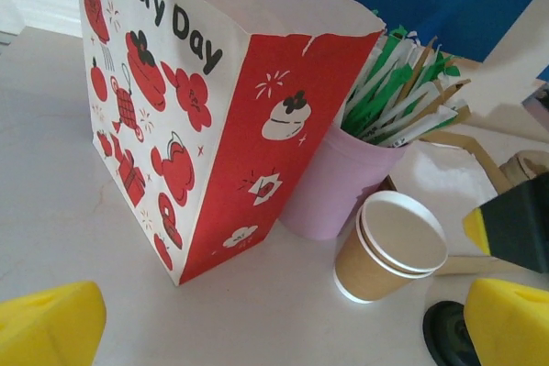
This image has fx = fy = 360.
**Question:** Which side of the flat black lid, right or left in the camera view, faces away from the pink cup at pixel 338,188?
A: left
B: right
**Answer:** B

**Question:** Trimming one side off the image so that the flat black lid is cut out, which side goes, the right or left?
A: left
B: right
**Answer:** B

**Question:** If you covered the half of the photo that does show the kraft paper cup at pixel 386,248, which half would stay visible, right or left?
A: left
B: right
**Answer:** A

